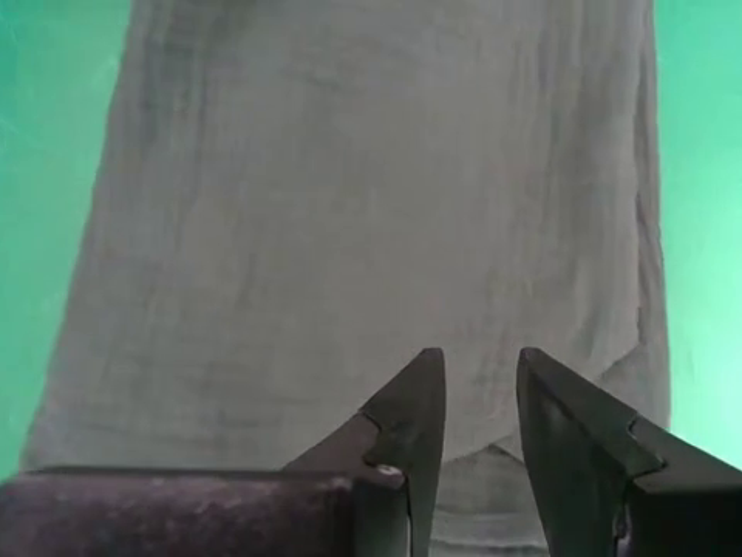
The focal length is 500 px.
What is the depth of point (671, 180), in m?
0.22
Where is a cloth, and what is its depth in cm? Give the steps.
Position in the image: (374, 200)
Endpoints: (74, 277), (660, 277)
Span in the image = 660 - 74 = 586 px
Physical span ~ 21.2 cm
Depth = focal length * physical span / span in the image = 500 * 21.2 / 586 = 18.1 cm
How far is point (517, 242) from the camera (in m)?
0.19
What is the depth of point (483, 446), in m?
0.18
